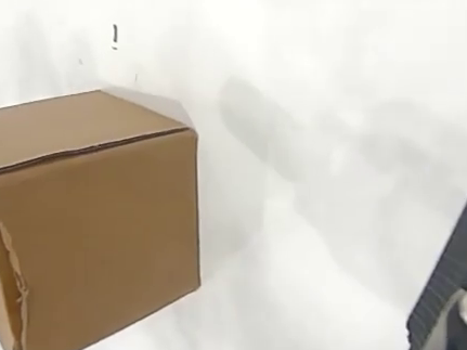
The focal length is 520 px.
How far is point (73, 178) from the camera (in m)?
0.18
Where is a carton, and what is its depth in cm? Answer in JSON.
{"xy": [81, 230], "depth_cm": 18.5}
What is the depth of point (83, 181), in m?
0.18
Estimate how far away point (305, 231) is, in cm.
17.5
